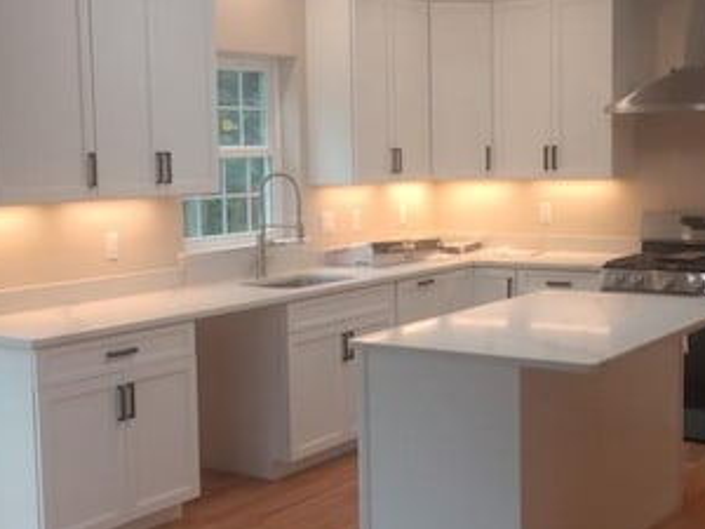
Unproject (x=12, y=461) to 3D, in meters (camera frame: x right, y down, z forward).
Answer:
(-1.21, 0.70, 4.03)

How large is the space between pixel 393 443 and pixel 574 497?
0.65 m

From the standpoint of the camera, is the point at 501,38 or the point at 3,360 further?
the point at 501,38

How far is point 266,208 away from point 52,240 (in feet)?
4.97

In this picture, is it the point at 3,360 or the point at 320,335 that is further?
the point at 320,335

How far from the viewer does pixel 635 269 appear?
577 cm

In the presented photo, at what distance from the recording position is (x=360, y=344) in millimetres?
3692

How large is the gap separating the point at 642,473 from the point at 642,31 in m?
2.97

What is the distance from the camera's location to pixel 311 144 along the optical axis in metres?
6.01

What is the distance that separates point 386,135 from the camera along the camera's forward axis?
20.3 feet

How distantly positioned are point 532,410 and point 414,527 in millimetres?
584

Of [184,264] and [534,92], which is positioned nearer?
[184,264]

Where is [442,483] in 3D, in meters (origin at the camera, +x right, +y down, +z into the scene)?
(0.29, 0.70, 3.62)

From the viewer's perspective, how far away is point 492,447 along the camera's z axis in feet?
11.5

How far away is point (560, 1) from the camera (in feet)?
20.5

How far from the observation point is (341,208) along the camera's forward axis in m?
6.29

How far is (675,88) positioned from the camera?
5882mm

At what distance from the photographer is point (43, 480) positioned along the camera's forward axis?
395cm

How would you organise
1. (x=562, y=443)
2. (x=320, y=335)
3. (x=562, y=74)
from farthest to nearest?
(x=562, y=74) → (x=320, y=335) → (x=562, y=443)

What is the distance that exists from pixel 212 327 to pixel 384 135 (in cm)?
156

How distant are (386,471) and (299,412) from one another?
1424mm

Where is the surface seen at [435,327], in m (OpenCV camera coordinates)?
(0.29, 0.22, 3.91)

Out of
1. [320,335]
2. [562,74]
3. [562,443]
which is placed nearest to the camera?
[562,443]
